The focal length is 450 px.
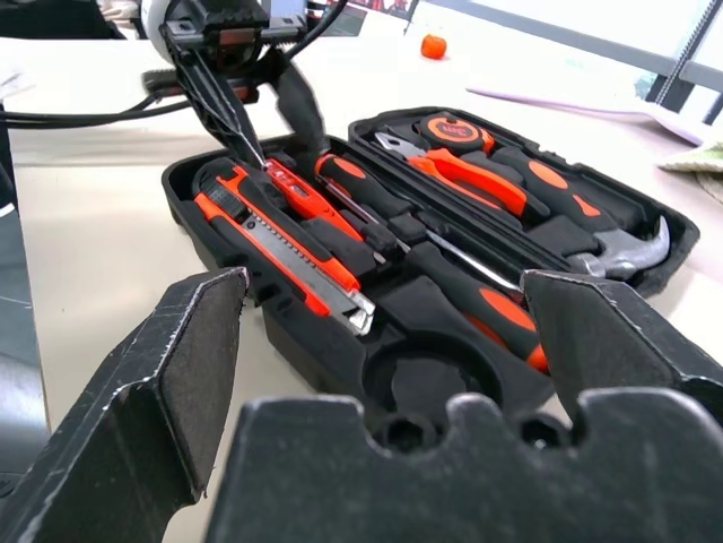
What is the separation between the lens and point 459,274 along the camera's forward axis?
0.773 feet

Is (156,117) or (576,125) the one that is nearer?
(156,117)

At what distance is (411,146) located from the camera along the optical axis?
0.368 meters

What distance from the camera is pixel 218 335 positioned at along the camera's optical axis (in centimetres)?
8.0

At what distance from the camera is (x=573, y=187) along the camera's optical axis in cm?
33.6

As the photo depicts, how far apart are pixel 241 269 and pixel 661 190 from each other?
17.73 inches

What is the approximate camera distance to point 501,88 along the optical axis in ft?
1.990

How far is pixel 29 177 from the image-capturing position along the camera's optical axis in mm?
306

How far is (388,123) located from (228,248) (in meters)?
0.223

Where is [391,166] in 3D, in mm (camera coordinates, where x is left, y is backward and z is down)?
(-26, -326, -75)

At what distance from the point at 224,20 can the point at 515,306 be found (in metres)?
0.203

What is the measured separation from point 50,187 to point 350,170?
0.670 ft

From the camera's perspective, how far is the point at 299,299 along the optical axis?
0.705 feet

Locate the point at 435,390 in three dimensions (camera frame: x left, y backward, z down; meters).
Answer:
(-0.033, -0.184, 0.050)

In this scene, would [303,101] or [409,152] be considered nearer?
[303,101]

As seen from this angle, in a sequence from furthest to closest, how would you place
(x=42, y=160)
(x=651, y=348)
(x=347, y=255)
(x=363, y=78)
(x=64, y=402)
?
(x=363, y=78)
(x=42, y=160)
(x=347, y=255)
(x=64, y=402)
(x=651, y=348)

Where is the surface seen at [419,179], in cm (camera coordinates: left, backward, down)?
(-4.5, -31.0, -6.3)

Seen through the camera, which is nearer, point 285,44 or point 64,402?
point 64,402

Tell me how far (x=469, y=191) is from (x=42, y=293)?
0.886 ft

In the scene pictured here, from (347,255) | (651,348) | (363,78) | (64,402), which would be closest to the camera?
(651,348)

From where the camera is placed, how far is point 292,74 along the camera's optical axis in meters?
0.262

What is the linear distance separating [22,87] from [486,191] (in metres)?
0.436

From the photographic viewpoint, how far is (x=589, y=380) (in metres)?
0.075
